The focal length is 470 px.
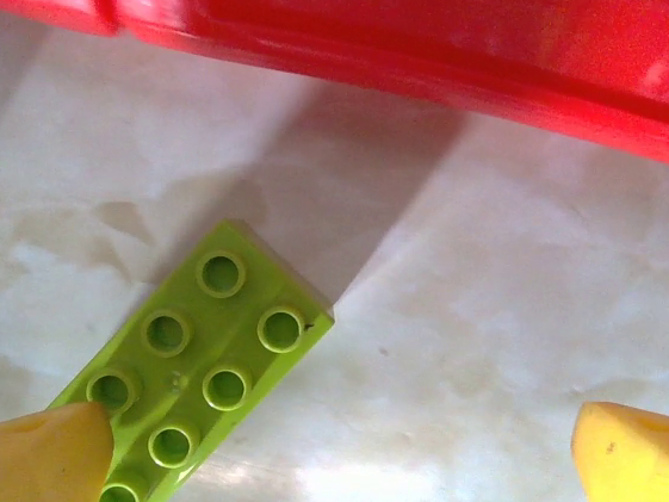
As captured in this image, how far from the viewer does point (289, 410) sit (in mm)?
117

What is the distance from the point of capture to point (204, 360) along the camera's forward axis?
103mm

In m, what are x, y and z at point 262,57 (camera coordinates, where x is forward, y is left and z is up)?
(0.084, 0.013, 0.035)

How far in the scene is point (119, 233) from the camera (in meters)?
0.11

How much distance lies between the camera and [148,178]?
11.2 cm

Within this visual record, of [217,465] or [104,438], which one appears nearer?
[104,438]

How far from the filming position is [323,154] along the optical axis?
0.11 meters

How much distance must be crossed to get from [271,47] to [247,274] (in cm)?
4.7

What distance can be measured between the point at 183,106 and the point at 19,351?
71mm

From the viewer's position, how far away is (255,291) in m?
0.10

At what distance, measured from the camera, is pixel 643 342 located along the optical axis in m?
0.12

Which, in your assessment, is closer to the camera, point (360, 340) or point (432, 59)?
point (432, 59)

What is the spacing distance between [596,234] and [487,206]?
2.9 cm

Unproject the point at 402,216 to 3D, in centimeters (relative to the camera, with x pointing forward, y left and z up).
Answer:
(11.5, -1.7, 0.8)

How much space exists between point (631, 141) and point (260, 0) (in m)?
0.07

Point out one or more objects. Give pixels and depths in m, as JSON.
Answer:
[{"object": "green lego", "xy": [197, 364], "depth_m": 0.103}]

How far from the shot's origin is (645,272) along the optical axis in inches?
4.64
